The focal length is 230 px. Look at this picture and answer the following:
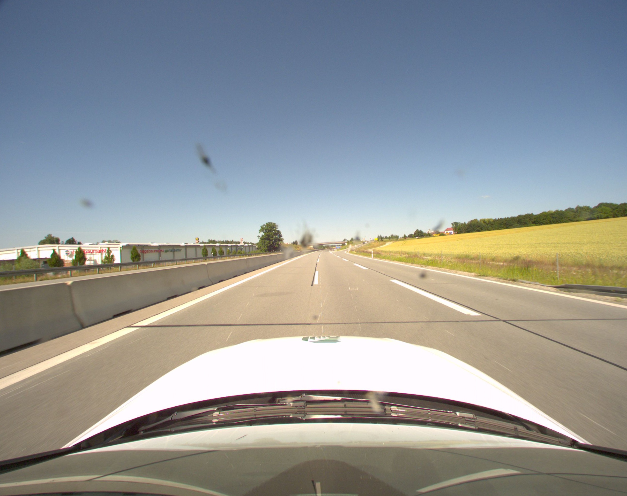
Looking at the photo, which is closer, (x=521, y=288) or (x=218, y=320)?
(x=218, y=320)

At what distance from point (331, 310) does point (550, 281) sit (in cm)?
1079

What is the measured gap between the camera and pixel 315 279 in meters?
11.6

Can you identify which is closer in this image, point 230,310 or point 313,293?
point 230,310

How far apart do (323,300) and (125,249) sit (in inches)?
3576

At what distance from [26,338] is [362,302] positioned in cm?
676

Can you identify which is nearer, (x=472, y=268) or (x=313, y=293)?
(x=313, y=293)

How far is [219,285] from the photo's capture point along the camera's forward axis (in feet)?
34.2

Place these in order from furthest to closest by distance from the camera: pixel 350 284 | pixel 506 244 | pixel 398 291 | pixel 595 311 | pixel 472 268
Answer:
pixel 506 244 → pixel 472 268 → pixel 350 284 → pixel 398 291 → pixel 595 311

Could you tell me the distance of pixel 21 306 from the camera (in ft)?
13.5

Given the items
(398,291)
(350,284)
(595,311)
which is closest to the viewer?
(595,311)

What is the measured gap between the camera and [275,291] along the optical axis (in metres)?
8.34

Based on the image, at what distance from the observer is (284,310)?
586 cm

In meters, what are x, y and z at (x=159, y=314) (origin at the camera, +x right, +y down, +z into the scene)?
(-3.82, 1.61, 5.67)

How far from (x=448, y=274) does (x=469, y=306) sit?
7.27 meters

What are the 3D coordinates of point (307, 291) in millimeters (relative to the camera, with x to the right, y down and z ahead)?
(-366, 1579, 8440)

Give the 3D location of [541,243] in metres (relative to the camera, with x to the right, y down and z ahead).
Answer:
(41.31, -0.58, 43.45)

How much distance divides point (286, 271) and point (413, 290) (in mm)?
9659

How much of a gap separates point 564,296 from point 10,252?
125 m

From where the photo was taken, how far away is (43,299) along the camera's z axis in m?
4.47

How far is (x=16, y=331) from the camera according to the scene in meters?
3.99

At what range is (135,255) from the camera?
62.0 meters

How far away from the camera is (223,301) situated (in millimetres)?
7044
